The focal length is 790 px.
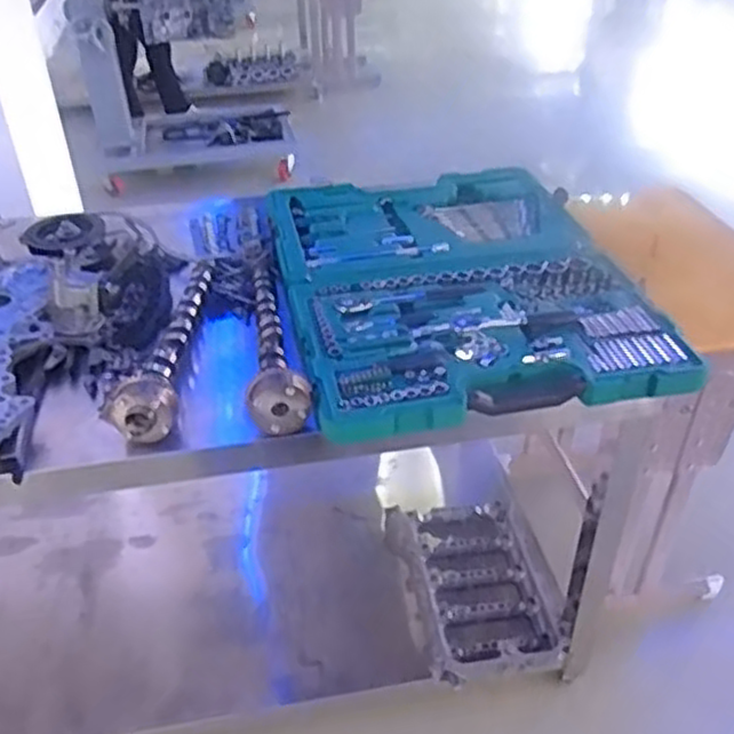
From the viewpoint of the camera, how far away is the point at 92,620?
158.2cm

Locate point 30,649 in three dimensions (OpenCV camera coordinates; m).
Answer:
(-0.656, 0.551, 1.532)

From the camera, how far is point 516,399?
104.8cm

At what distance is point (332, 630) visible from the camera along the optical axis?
60.72 inches

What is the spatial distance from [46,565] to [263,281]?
84.3 centimetres

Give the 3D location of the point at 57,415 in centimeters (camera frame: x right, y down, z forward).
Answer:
(-43.7, 6.9, 111.1)

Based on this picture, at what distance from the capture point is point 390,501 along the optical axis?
175.7 centimetres

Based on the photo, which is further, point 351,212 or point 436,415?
point 351,212

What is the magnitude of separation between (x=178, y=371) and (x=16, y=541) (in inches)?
32.29

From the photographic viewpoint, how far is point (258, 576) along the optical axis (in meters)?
1.675

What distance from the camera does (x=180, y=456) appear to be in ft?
3.505

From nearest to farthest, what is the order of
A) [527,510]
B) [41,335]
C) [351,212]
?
[41,335]
[351,212]
[527,510]

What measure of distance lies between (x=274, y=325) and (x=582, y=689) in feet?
4.417

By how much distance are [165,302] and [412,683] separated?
31.21 inches

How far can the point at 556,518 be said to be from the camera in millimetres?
1866

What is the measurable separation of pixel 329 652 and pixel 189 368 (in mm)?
648

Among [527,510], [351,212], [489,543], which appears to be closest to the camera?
[351,212]

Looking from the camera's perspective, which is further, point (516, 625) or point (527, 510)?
point (527, 510)

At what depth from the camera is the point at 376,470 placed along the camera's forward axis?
1.822 meters

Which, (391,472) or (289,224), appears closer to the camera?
(289,224)

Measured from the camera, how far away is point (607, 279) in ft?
4.169

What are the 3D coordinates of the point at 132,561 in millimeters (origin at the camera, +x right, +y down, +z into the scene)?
(-504, 418, 1687)

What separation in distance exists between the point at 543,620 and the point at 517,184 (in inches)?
33.82
